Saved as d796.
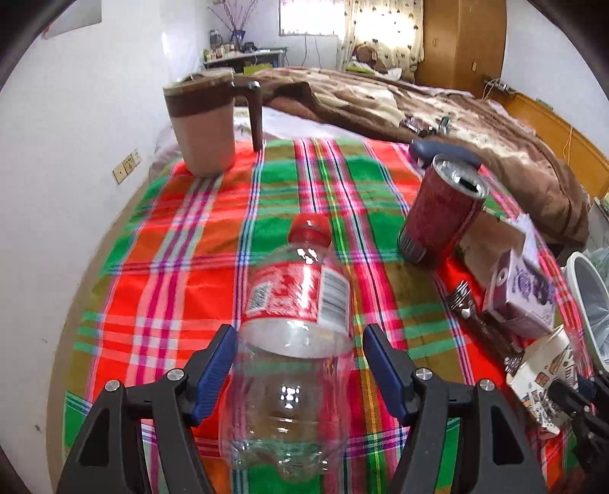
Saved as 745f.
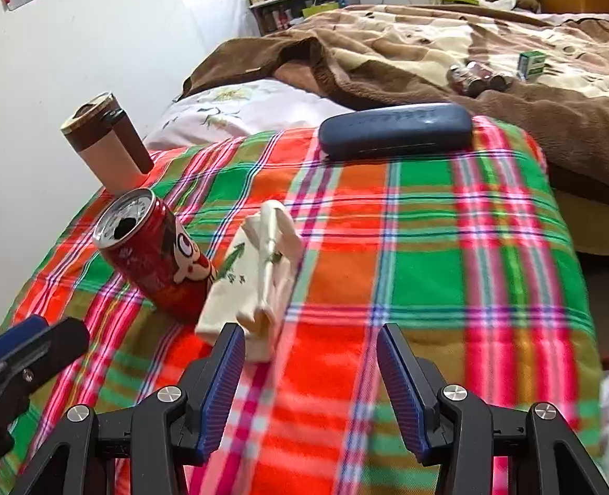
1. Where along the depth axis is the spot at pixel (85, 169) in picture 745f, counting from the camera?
104.6 cm.
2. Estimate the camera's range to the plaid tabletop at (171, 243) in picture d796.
20.0 cm.
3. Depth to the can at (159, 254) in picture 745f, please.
16.8 cm.
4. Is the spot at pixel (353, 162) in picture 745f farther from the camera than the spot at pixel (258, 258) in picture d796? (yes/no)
Yes.
